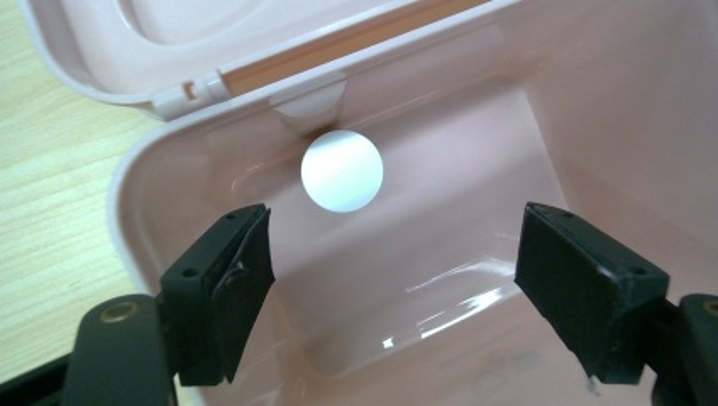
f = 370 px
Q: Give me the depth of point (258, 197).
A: roughly 227 mm
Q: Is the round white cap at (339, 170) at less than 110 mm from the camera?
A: no
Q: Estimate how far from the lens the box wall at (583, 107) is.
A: roughly 211 mm
